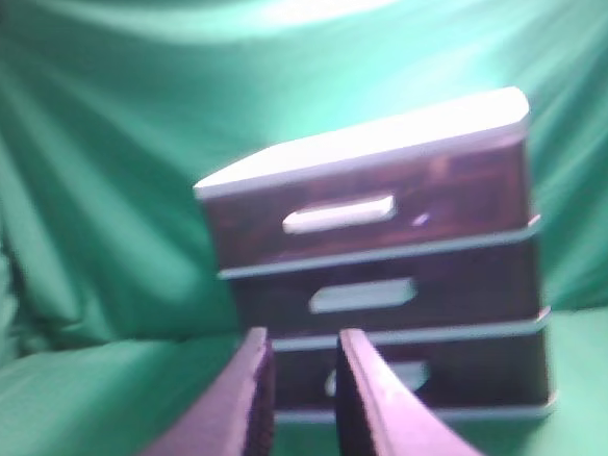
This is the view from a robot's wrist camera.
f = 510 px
Operator: depth from camera for the drawer @ (365, 204)
(in cm)
Robot: 46.8
Operator: Is the surface at (354, 7) less than 130 cm away from where the picture was taken? (Y/N)
Robot: Y
Operator: I'm wondering how far the surface at (195, 165) is from the surface at (593, 0). (in cm)
Robot: 55.0
Operator: Please estimate how far the drawer @ (365, 204) lies from the surface at (354, 7). (in cm)
Robot: 30.9
